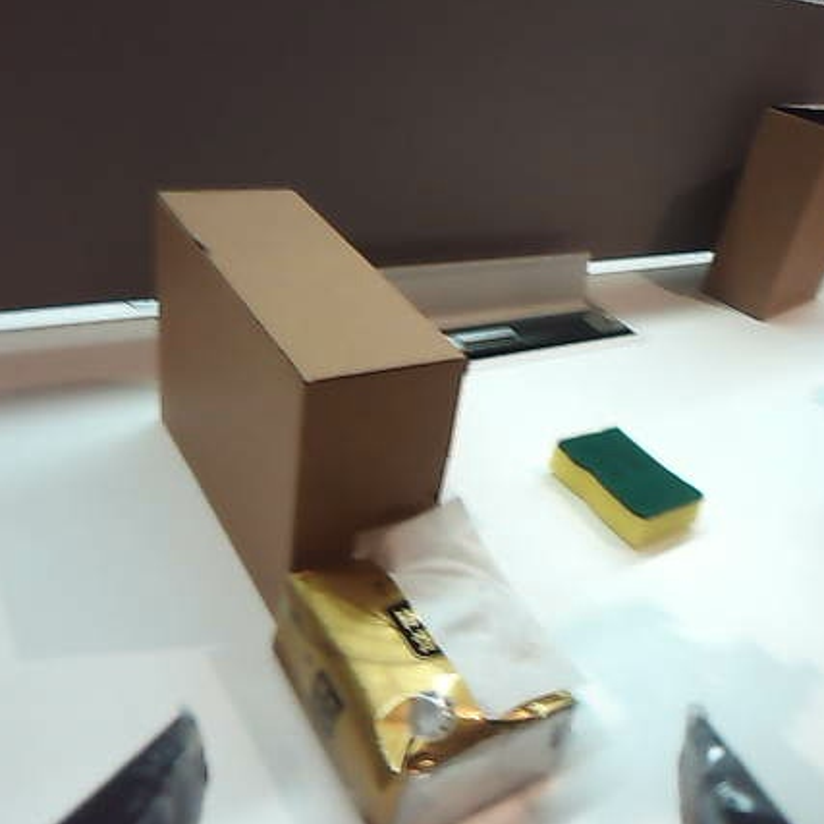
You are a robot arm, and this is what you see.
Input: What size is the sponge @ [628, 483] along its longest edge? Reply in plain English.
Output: The maximum extent of the sponge @ [628, 483] is roughly 118 mm.
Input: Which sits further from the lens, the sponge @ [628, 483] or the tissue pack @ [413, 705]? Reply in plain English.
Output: Between the sponge @ [628, 483] and the tissue pack @ [413, 705], the one that lies farther from the camera is the sponge.
